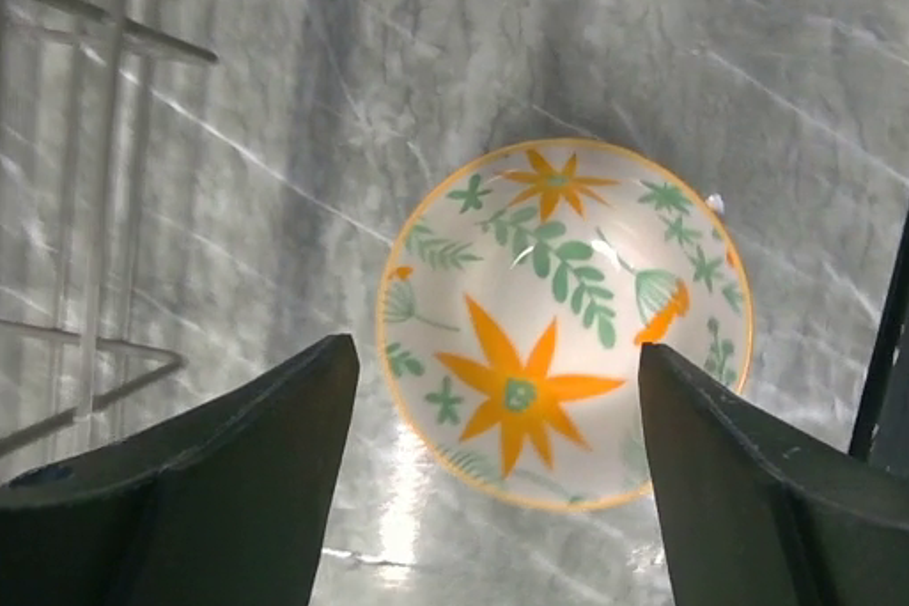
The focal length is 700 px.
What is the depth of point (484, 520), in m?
0.29
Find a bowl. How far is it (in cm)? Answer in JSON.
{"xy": [559, 254], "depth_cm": 26.5}
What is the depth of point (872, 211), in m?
0.27
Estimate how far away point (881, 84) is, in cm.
26.0
